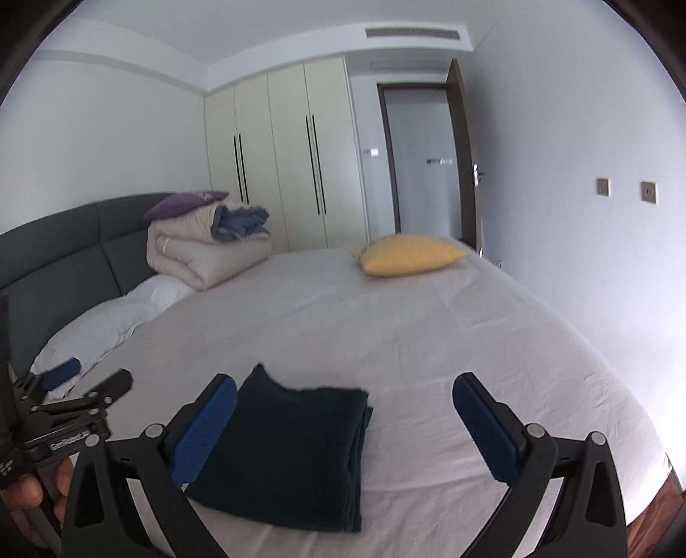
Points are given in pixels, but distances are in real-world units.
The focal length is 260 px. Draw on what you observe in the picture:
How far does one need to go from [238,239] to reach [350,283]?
0.748 metres

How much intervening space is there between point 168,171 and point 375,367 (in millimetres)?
2316

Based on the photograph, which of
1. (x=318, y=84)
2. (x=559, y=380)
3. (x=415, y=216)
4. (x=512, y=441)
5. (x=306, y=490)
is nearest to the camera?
(x=512, y=441)

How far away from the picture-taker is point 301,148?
2.422 m

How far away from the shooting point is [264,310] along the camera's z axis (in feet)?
3.025

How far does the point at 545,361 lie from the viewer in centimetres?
39.8

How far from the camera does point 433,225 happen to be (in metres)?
3.909

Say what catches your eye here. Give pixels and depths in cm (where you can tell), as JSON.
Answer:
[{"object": "blue-grey cloth", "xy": [242, 221], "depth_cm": 141.5}, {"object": "bed", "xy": [429, 344], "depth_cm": 55.2}, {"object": "yellow cushion", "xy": [407, 254], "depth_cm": 96.1}, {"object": "white pillow", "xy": [112, 318]}, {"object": "folded beige duvet", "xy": [202, 253], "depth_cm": 123.7}, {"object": "purple cushion", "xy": [185, 203], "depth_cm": 119.2}]

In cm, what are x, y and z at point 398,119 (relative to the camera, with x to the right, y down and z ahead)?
(81.5, -266.5, 332.0)

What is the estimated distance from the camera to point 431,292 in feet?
2.629

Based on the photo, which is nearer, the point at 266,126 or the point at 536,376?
the point at 536,376

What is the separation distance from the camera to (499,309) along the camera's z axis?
0.616 m

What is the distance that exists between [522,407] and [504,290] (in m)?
0.477

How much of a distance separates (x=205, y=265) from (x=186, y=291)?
7.18 inches

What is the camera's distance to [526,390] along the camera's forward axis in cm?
35.2

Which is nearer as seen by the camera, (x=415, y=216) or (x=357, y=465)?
(x=357, y=465)

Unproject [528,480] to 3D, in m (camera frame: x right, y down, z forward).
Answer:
(0.052, 0.052, 0.047)

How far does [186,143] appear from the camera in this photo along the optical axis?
1.893 m
